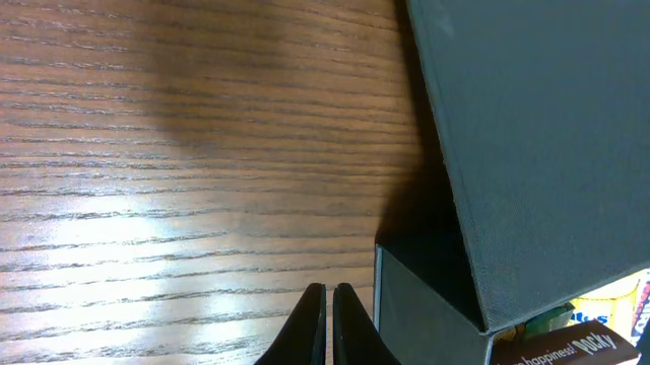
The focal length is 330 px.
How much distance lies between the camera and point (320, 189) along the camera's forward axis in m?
0.169

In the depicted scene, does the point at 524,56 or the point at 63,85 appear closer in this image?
the point at 63,85

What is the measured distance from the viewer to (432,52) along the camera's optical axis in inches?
5.35

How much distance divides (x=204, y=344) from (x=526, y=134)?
185 millimetres

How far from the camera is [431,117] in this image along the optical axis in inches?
7.17

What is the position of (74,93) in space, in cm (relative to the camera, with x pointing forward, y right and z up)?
(11.8, -9.2, 3.3)

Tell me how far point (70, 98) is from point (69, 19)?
1.05 inches

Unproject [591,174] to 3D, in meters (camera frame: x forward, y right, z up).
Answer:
(0.146, 0.119, 0.004)

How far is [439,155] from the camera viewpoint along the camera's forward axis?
193mm

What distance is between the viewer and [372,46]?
0.157 metres

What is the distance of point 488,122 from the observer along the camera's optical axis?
136 millimetres

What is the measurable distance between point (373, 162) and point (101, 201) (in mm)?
125

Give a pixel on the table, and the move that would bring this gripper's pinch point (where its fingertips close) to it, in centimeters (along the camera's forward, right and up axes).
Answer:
(153, 204), offset (4.5, -7.3, 2.5)

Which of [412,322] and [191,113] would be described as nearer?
[191,113]

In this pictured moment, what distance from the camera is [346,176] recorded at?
0.173 metres

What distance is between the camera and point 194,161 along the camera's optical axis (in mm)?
141

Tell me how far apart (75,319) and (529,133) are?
0.213m
